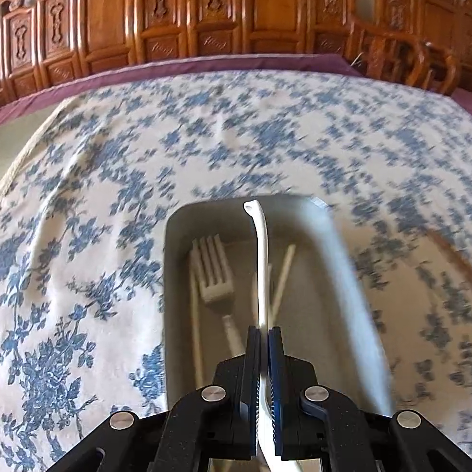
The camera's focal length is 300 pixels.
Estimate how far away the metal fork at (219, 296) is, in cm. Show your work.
True size ~ 2.5 cm
Edge pixels: (203, 301), (234, 292)
Apparent size = sqrt((234 - 203)**2 + (301 - 292)**2) = 32 px
Distance from the camera = focal length * true size / apparent size = 300 * 2.5 / 32 = 23.4 cm
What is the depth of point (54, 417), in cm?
16.0
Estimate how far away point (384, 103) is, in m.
0.500
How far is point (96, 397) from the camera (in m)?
0.177
